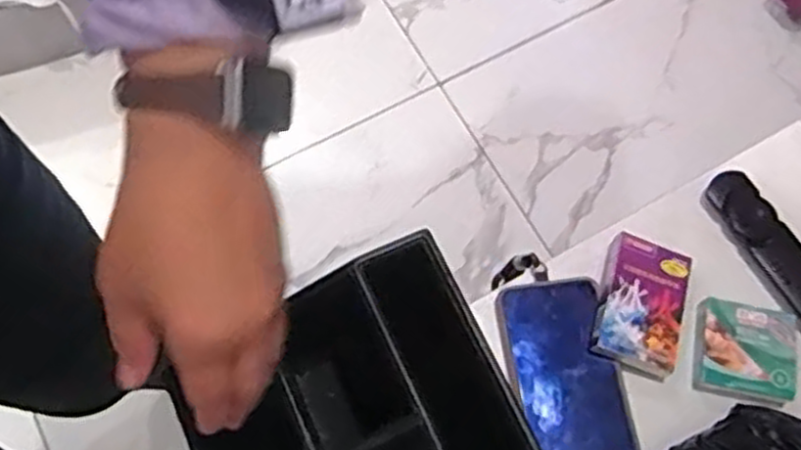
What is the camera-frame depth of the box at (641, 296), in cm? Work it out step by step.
Edges: (652, 242), (630, 368)
Real span parallel to the image plane ~ 9.1 cm
Apparent span = sqrt((652 - 630)**2 + (368 - 242)**2) = 128 px
Focal length ~ 790 px
Distance from the camera = focal length * real span / apparent span = 790 * 9.1 / 128 = 56.2 cm
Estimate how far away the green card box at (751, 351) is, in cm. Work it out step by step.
Edges: (745, 304), (745, 399)
Real span parallel to the image plane ~ 6.7 cm
Apparent span = 399 - 304 = 95 px
Distance from the camera = focal length * real span / apparent span = 790 * 6.7 / 95 = 55.7 cm
